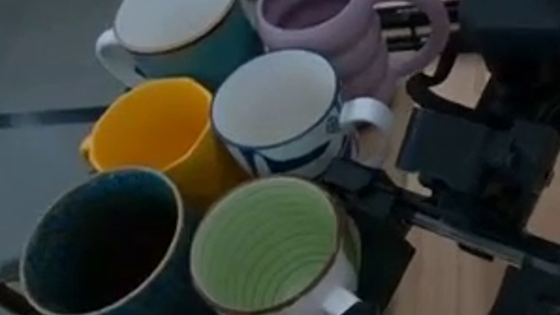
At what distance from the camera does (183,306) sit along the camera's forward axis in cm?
34.8

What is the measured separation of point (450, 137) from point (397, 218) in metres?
0.06

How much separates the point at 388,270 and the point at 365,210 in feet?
0.13

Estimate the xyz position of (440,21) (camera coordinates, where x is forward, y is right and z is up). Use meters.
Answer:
(0.454, 0.120, 0.102)

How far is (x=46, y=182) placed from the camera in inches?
87.23

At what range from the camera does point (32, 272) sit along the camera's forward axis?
0.37m

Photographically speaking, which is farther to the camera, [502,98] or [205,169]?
[205,169]

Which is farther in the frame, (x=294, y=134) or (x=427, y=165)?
(x=294, y=134)

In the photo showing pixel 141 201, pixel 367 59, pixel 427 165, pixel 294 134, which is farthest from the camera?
pixel 367 59

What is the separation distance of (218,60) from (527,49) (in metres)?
0.23

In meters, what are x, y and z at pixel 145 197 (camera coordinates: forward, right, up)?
(0.396, -0.080, -0.026)

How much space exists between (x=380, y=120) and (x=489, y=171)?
0.291ft

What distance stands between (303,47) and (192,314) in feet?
0.62

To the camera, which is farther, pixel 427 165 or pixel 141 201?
pixel 141 201

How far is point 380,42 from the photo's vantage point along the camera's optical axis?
46.1 centimetres

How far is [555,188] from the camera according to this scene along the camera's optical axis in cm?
56.1

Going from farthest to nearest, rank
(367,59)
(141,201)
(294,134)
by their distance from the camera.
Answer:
1. (367,59)
2. (141,201)
3. (294,134)

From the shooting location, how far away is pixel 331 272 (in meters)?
0.32

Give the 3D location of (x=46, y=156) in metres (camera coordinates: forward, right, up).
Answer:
(2.300, -0.782, -0.007)

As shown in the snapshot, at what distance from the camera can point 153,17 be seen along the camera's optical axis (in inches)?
18.26

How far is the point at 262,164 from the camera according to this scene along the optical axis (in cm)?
38.0

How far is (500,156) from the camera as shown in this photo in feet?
1.00

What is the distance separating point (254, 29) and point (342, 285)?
22.2 centimetres
